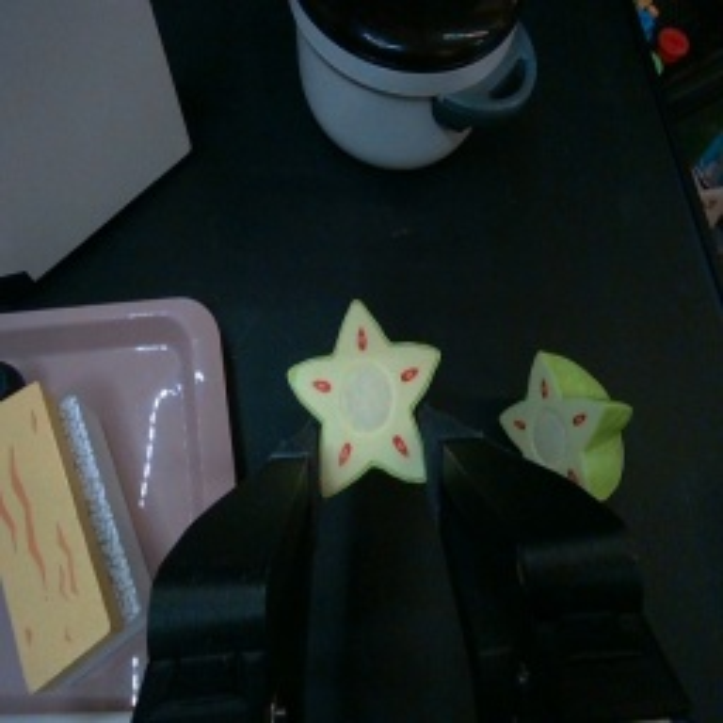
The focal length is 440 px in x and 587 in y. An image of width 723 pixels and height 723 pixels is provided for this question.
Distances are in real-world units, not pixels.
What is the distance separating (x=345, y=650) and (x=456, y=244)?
160 mm

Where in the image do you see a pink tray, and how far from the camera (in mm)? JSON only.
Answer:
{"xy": [125, 354], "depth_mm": 203}

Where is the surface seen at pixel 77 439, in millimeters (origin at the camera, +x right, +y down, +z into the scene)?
(-106, 21, 167)

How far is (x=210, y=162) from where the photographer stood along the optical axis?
24.5cm

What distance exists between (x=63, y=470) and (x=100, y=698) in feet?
0.214

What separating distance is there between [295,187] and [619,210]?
0.188 metres

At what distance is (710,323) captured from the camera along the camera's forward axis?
23.4 cm

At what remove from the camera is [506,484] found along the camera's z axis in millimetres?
92

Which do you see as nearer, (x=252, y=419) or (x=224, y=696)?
(x=224, y=696)

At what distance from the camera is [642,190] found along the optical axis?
10.26 inches

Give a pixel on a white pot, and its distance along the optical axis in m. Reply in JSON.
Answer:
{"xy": [410, 72], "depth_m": 0.199}

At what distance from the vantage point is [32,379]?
0.196m

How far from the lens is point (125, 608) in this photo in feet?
0.495

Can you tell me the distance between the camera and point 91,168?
0.671 feet

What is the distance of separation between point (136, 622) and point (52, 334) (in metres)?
0.106

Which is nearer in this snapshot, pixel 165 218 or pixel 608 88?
pixel 165 218

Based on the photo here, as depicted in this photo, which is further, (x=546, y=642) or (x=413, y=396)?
(x=413, y=396)

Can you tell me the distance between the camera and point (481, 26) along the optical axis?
0.628 ft

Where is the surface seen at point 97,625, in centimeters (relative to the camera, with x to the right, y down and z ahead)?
(-8.2, 6.2, 13.9)
